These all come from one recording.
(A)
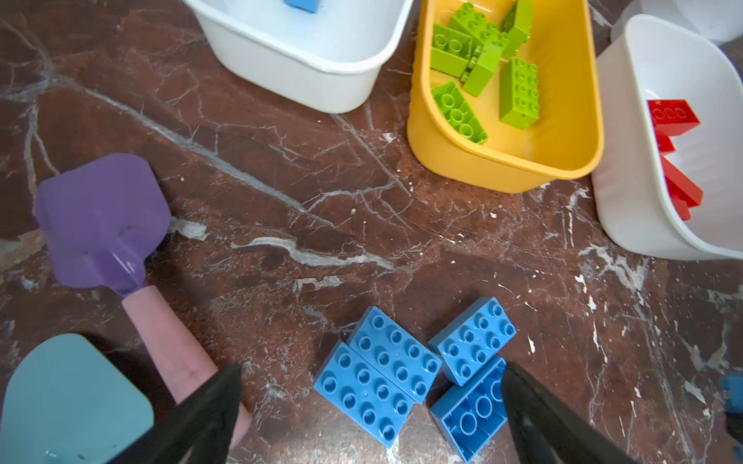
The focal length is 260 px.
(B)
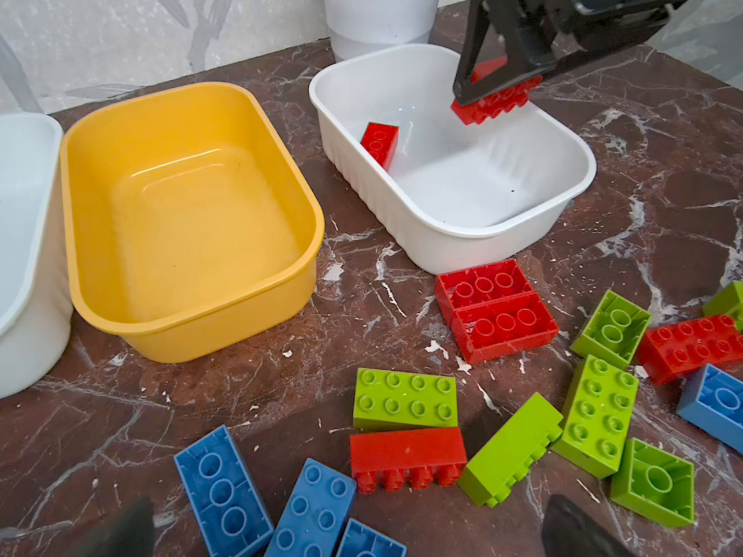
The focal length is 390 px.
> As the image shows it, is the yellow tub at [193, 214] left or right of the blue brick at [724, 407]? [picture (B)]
left
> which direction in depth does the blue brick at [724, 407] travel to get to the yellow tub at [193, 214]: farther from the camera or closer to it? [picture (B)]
farther
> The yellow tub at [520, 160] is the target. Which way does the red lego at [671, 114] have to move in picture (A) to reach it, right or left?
left
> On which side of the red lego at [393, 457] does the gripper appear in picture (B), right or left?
left
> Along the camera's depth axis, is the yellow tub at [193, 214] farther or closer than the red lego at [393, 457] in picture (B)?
farther
